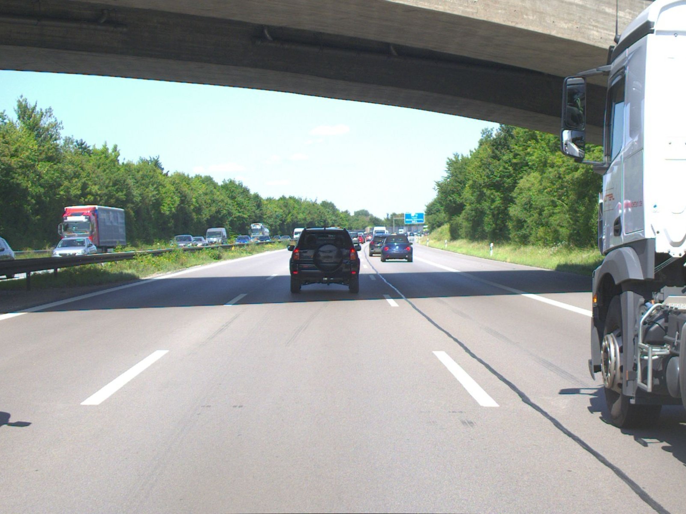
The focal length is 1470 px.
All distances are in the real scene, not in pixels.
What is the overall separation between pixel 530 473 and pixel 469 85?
1483 inches

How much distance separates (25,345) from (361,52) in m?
24.7

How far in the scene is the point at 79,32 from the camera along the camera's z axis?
119ft

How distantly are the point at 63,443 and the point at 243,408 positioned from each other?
7.79 feet

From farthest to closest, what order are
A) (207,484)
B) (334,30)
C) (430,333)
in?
(334,30) > (430,333) > (207,484)

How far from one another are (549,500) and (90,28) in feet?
97.6

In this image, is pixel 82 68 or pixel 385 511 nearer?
pixel 385 511

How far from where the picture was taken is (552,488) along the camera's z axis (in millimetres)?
8770

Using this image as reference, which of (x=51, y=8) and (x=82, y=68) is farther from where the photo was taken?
(x=82, y=68)

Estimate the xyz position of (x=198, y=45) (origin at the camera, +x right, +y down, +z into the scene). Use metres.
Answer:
(-3.81, -5.55, 38.72)

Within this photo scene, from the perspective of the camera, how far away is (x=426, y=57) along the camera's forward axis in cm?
4443

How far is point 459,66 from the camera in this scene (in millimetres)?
45843

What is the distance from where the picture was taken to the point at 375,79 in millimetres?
43448

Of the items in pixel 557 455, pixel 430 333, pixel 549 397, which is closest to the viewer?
pixel 557 455

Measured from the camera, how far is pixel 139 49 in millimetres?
37436

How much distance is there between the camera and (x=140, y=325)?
23652 mm

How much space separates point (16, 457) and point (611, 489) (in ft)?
12.9

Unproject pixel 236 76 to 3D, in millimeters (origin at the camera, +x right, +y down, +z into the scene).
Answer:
(-3128, -5268, 43054)

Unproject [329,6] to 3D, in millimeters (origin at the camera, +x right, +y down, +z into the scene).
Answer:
(-286, -5290, 31147)

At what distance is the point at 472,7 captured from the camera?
3161 cm

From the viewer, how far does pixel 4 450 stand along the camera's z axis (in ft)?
33.2

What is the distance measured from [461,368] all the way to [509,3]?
17.5m
